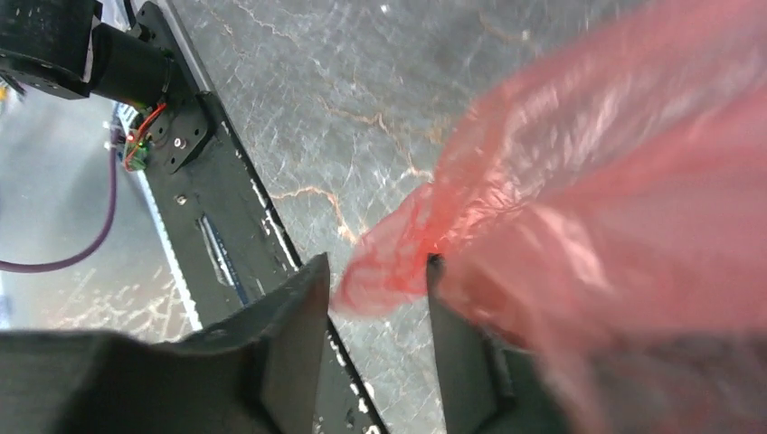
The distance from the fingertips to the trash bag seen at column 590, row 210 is 123 millimetres.
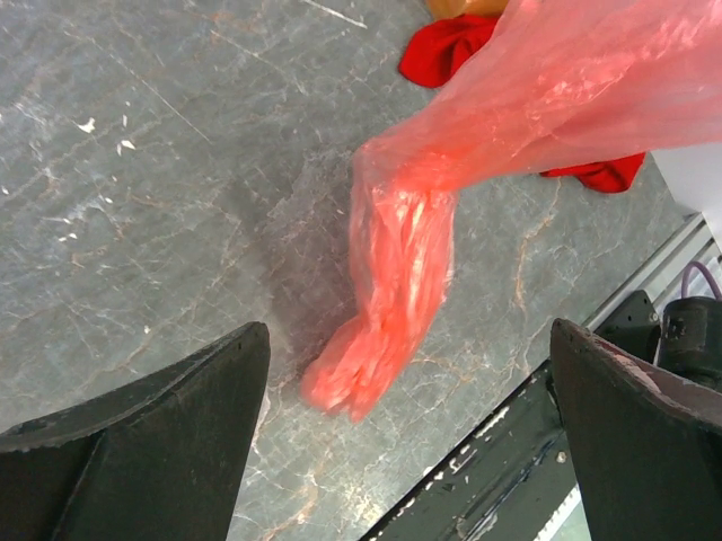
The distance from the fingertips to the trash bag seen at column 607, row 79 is 126 millimetres.
